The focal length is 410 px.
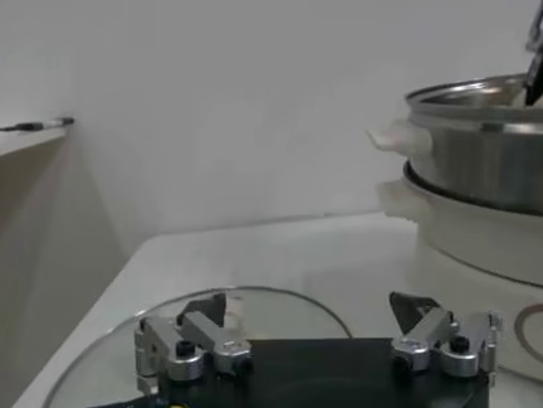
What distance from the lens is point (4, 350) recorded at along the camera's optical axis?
0.841 meters

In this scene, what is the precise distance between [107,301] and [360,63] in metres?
0.505

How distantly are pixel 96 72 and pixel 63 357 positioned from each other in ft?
1.444

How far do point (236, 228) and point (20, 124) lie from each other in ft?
1.256

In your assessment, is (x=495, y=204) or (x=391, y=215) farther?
(x=391, y=215)

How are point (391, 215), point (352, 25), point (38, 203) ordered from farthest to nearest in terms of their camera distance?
point (38, 203), point (352, 25), point (391, 215)

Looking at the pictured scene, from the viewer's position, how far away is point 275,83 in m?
0.663

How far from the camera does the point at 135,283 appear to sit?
22.64 inches

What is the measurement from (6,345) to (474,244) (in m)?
0.898

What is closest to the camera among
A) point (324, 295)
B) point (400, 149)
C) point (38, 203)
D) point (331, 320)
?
point (400, 149)

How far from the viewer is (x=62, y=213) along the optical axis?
2.448 ft

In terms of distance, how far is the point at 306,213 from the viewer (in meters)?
0.728

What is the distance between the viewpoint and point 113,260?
2.528 feet

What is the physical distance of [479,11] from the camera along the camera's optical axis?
61.5 centimetres

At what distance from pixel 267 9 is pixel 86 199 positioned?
44.3 cm

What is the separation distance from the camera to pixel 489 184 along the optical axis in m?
0.288

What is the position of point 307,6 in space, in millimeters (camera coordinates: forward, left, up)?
(625, -55, 300)

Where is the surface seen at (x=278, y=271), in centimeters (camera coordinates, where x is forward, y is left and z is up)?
(56.0, -1.0, -9.1)

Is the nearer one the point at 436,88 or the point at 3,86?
the point at 436,88

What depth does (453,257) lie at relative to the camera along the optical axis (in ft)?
1.118

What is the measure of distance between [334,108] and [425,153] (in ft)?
1.159

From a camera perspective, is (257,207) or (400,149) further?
(257,207)

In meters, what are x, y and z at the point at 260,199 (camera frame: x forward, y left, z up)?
(0.723, 0.018, 0.008)
